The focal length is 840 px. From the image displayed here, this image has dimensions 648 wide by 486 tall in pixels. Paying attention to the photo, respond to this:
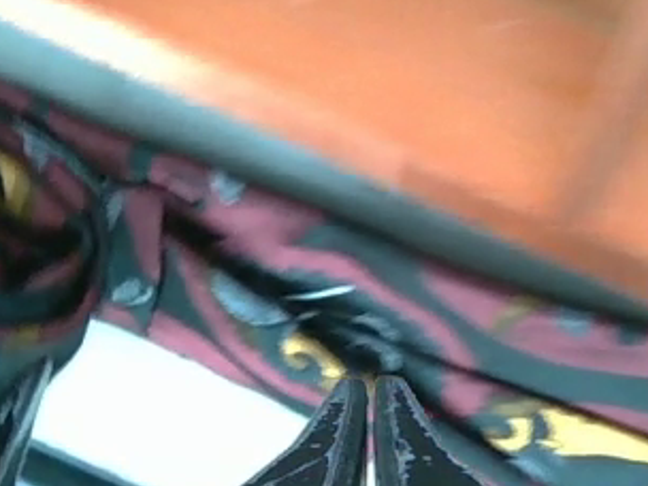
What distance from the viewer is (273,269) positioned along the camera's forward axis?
0.188 metres

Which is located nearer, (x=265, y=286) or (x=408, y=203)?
(x=408, y=203)

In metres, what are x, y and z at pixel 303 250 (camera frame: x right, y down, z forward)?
(-0.004, 0.002, 0.179)

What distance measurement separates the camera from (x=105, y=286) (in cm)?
20.4

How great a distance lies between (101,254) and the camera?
0.604ft

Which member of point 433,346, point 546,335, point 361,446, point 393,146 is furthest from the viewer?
point 433,346

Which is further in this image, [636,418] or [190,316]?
[190,316]

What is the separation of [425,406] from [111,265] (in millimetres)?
80

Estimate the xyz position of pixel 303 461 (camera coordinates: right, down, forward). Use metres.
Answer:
(-0.002, 0.027, 0.102)

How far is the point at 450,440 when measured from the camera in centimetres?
19.7

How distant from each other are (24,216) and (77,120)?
0.93 inches

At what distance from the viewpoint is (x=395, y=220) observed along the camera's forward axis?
0.171 m

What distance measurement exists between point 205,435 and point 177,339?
2.52 inches

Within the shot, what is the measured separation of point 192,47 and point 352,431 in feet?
0.180

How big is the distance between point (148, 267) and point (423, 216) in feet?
0.217

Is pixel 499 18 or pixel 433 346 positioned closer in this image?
pixel 499 18

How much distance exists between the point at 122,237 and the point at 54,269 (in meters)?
0.021

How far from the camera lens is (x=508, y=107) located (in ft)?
0.350

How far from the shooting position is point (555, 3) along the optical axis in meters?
0.125

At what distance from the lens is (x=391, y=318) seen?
182 millimetres

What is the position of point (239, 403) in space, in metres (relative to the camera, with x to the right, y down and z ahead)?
(-0.024, 0.046, 0.239)

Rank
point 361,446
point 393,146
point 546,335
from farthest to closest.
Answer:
1. point 546,335
2. point 361,446
3. point 393,146

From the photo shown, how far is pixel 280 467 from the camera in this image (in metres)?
0.100
